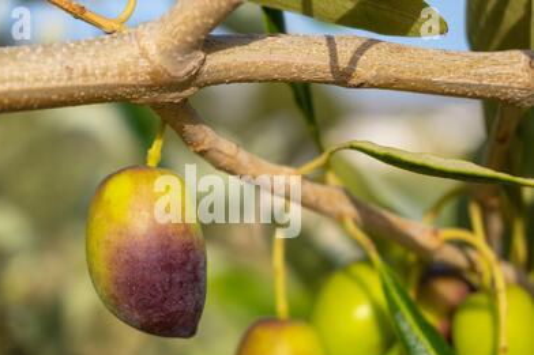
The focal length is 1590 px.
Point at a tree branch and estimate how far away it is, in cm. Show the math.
Location: (309, 188)
Edge pixels: (154, 109), (470, 267)
Size in pixels = √((470 − 154)² + (267 − 109)²) = 353 px
True size ≈ 5.1 cm
Distance = focal length × true size ÷ size in pixels = 1590 × 5.1 ÷ 353 = 23.0 cm
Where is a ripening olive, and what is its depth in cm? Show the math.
Location: (146, 255)
Edge pixels: (117, 172), (175, 336)
Size in pixels = √((175 − 117)² + (336 − 172)²) = 174 px
True size ≈ 2.2 cm
Distance = focal length × true size ÷ size in pixels = 1590 × 2.2 ÷ 174 = 20.1 cm
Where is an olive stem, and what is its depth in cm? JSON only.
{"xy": [499, 303], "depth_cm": 23.0}
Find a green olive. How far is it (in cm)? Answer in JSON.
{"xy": [352, 323], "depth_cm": 24.4}
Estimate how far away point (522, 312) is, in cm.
23.6
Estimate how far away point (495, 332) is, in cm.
23.2
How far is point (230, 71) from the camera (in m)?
0.185
